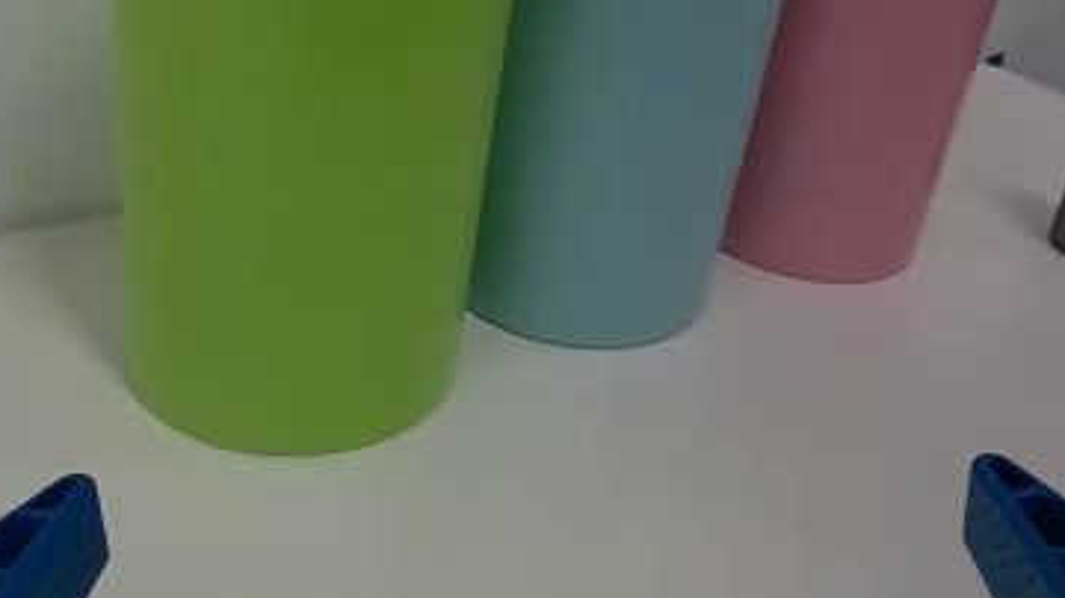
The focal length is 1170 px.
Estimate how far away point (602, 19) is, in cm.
47.9
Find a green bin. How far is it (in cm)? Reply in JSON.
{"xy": [306, 90], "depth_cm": 39.0}
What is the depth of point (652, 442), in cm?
49.4
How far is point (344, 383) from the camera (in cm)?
44.8
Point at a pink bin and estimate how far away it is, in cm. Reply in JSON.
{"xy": [888, 4], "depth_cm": 56.5}
